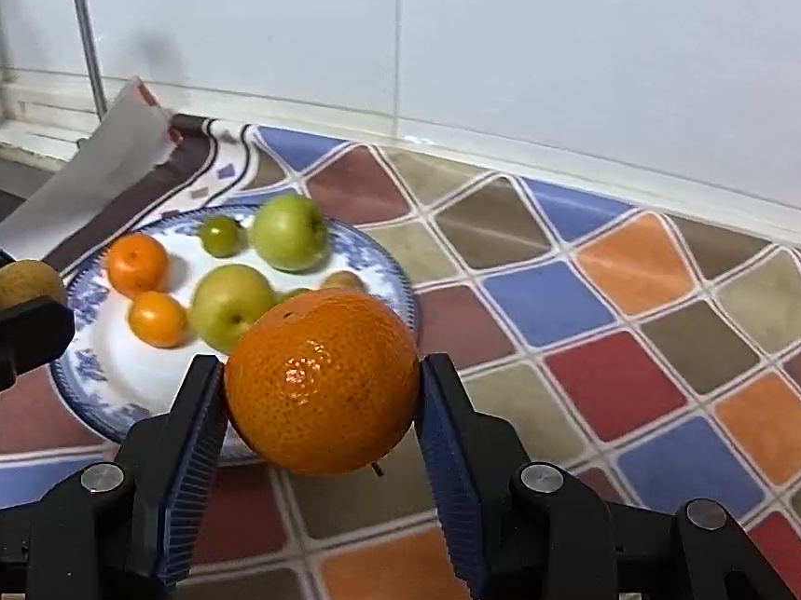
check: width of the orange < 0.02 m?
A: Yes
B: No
B: No
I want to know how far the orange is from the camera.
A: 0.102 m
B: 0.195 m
A: 0.102 m
